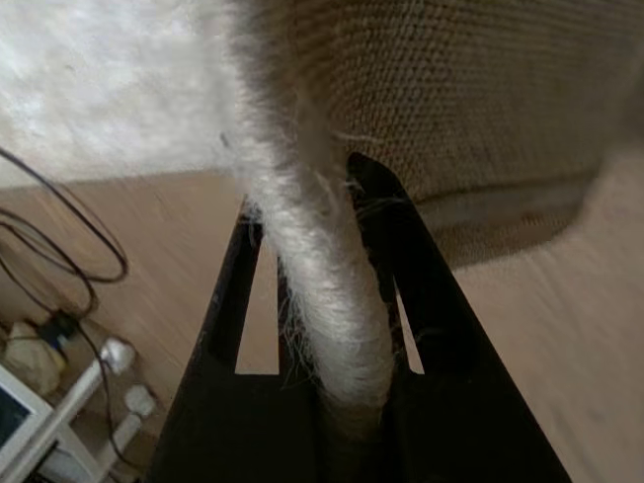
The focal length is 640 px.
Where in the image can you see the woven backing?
(484, 14)

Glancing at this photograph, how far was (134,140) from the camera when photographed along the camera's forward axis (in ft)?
1.953

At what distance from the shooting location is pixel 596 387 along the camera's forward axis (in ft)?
1.826

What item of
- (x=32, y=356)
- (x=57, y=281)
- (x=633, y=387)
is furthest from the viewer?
(x=32, y=356)

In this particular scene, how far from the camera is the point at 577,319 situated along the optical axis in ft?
1.664

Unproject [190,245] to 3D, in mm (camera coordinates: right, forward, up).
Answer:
(-147, 706, -5)

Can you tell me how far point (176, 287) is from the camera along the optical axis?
80.5cm

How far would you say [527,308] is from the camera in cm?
52.4

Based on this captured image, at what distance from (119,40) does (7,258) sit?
676 mm

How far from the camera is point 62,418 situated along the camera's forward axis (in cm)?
95.3

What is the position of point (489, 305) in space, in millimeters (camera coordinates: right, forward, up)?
(136, 544, -53)

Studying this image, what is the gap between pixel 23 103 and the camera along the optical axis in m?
0.644

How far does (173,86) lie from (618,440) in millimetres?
492

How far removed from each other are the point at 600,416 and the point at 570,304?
0.143 m

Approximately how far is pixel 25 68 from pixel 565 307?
1.733 ft

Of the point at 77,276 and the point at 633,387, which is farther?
the point at 77,276

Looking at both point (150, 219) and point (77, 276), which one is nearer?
point (150, 219)

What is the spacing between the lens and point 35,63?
58.1 cm
